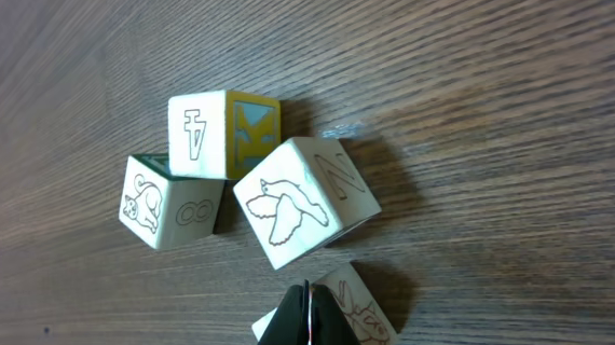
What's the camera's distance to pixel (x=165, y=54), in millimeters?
About 175 millimeters.
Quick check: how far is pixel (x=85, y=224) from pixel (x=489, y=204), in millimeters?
About 240 millimeters.
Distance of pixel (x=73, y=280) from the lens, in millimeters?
About 247 millimeters.
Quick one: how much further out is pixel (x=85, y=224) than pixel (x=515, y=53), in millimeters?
About 137 millimeters.
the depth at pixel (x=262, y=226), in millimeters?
About 108 millimeters.
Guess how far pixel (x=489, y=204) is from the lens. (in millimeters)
About 101 millimeters.
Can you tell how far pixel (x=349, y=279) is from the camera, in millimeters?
About 119 millimeters.
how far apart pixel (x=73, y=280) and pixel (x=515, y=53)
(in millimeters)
About 291 millimeters.
